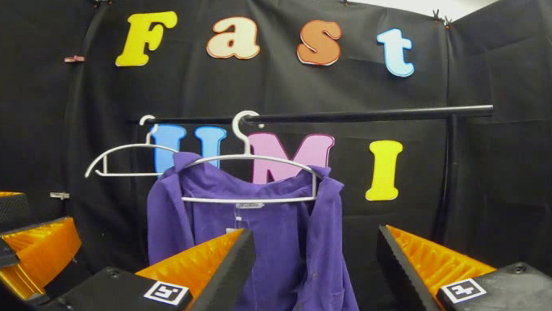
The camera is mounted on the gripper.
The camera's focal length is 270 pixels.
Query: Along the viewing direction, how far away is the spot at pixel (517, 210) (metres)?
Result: It's roughly 0.673 metres from the lens.
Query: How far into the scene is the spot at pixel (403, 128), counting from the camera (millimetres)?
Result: Looks like 1024 millimetres.
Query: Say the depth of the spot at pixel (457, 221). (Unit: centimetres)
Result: About 96.6 centimetres from the camera.
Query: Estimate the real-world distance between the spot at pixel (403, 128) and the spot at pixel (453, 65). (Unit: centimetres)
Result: Close to 51.8 centimetres.
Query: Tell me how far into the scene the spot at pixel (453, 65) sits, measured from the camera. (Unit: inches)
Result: 40.1 inches.
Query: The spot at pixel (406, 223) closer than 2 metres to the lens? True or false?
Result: true
